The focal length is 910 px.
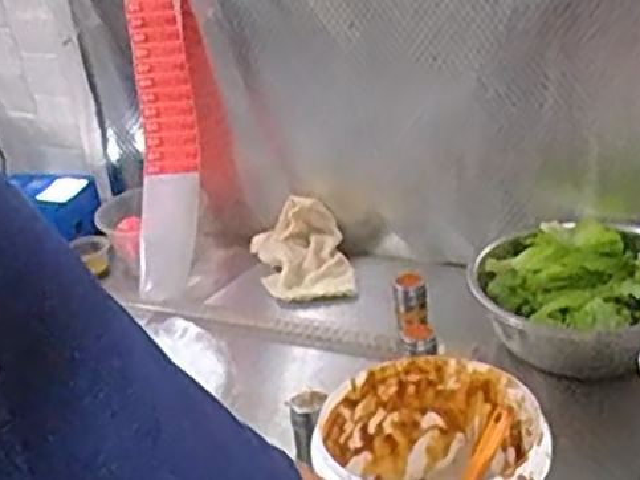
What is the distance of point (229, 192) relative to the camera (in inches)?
54.28

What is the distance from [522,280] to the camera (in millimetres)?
1125

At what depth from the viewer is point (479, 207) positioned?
4.102 feet

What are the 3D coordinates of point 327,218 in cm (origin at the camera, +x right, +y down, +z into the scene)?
(1.2, -3.2, 133.8)

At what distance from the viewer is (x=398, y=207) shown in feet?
4.48

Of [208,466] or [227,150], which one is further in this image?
[227,150]

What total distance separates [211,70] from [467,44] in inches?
15.40

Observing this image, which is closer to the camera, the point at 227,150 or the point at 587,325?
the point at 587,325

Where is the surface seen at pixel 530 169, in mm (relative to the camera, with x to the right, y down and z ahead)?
(289, -97, 1238)

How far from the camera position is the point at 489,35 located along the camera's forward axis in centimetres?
118.8

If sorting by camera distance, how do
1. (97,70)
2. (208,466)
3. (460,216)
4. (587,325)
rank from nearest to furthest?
(208,466) < (587,325) < (460,216) < (97,70)

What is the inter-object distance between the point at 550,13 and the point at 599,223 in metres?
0.27

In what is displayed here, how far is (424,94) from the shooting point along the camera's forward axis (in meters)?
1.25

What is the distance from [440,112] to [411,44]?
10.0 cm

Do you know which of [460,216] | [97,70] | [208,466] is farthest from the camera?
[97,70]

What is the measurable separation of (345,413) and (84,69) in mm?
854

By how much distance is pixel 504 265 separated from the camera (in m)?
1.14

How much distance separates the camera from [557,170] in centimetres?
122.8

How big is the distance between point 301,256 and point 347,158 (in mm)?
199

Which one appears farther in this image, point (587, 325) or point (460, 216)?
point (460, 216)

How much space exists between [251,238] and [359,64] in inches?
11.94

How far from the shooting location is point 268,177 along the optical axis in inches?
53.33

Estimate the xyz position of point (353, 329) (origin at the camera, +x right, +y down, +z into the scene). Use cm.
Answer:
(4.3, 11.7, 118.9)
